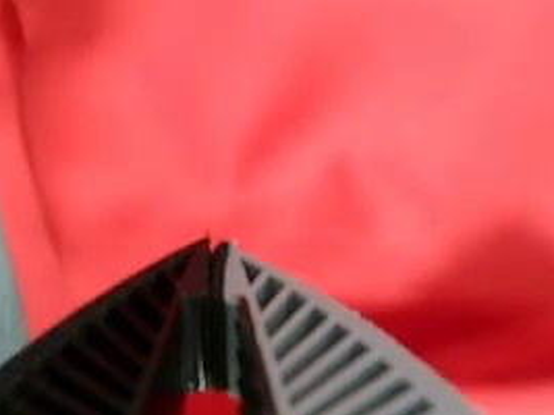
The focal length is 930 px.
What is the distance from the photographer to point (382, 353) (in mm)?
103

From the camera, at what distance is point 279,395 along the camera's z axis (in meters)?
0.10

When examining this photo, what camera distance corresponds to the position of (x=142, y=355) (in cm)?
10.8

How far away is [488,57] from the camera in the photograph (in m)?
0.17

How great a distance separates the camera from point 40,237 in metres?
0.19

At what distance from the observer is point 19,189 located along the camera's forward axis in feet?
0.62

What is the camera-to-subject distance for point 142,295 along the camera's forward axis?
119 millimetres

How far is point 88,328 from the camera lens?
0.11 meters

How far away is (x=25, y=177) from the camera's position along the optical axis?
0.19 metres
